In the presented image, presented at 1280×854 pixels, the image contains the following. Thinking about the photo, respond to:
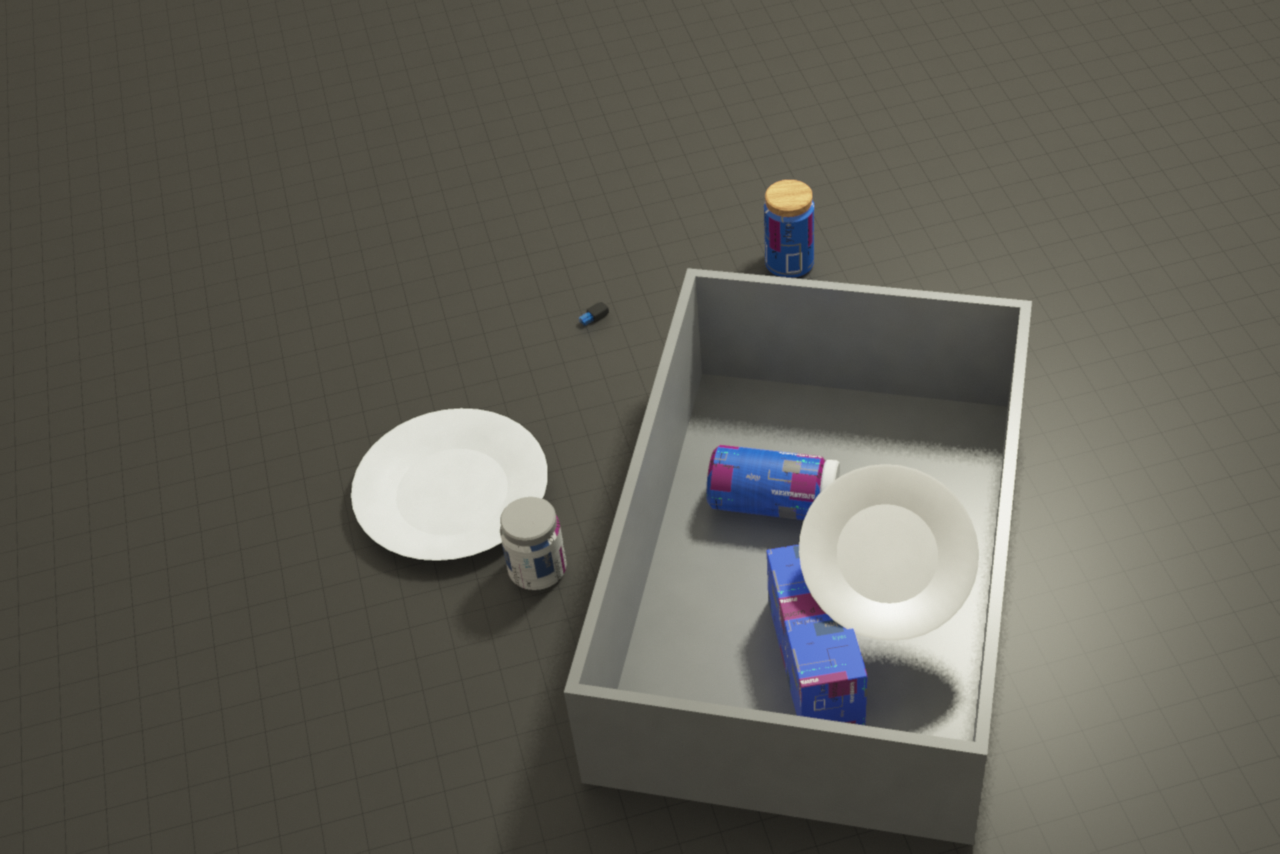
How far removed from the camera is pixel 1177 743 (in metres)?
1.74

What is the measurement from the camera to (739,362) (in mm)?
2099

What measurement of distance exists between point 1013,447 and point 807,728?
1.341ft

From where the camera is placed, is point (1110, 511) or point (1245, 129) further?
point (1245, 129)

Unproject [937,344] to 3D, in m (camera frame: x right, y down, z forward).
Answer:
(0.350, -0.097, 2.002)

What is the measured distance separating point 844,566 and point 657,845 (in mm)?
344

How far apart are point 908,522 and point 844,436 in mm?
273

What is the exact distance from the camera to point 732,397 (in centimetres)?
209.8

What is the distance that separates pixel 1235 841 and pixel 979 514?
0.46m

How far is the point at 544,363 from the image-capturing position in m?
2.17

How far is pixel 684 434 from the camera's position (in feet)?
6.74

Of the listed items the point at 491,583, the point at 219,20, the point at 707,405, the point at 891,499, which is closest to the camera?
the point at 891,499

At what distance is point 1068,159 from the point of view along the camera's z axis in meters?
2.35

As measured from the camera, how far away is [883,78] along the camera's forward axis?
250.6 cm

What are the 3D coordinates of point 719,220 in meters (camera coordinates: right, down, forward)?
(0.109, -0.282, 2.324)

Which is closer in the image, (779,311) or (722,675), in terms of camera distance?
(722,675)

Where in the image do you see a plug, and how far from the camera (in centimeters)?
[594, 313], 220.0 centimeters

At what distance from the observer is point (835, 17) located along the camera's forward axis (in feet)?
8.59

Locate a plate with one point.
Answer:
(446,482)
